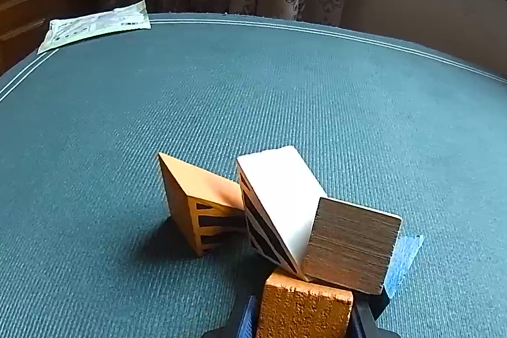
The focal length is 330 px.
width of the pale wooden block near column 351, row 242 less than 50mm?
yes
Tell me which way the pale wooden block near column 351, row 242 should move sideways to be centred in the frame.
left
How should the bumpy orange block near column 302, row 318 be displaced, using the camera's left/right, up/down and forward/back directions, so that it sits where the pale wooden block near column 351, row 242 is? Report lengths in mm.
right by 16mm, up by 25mm, forward by 5mm
